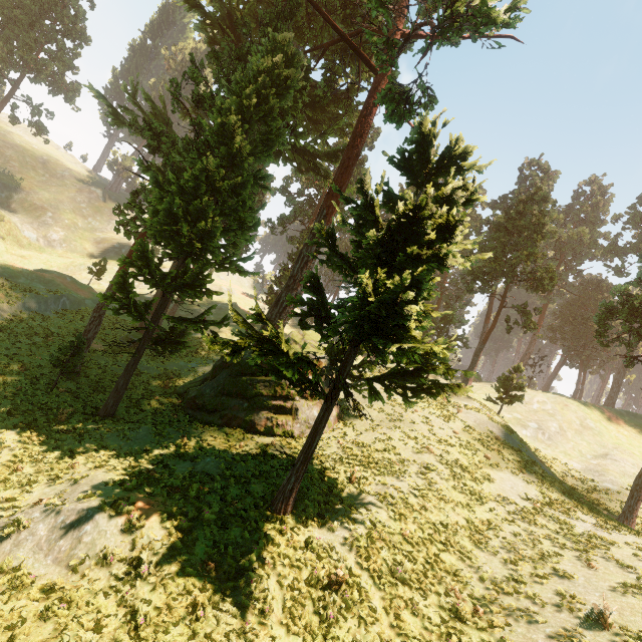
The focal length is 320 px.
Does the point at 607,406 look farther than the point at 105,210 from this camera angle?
No

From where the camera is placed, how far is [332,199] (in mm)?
22531

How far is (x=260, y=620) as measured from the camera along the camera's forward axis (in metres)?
8.45

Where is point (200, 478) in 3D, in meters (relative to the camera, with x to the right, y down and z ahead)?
(-5.01, 6.54, 13.30)

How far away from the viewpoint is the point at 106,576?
862cm

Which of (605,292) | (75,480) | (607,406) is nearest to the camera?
(75,480)

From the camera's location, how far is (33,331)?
25.2 m

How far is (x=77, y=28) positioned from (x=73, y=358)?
187 feet

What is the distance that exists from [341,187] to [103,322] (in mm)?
26053

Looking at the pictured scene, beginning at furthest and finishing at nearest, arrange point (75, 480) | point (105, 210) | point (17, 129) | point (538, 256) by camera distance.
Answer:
point (17, 129), point (105, 210), point (538, 256), point (75, 480)

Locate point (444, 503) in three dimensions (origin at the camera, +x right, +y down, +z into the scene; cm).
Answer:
(584, 858, 1512)

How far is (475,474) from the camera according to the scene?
58.6ft

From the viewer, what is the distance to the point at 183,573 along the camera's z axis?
29.4 ft

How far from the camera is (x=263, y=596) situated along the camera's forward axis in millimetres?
8891

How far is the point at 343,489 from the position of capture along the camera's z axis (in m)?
14.4

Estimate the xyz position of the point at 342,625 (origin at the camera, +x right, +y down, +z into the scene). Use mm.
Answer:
(609, 8595, 9062)

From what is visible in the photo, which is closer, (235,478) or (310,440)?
(310,440)

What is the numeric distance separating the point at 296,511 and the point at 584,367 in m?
62.6

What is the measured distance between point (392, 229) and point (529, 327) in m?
30.4

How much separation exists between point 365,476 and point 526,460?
12.6 m

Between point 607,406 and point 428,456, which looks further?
point 607,406

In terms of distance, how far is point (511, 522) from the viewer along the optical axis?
15055mm

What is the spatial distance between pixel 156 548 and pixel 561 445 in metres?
37.6
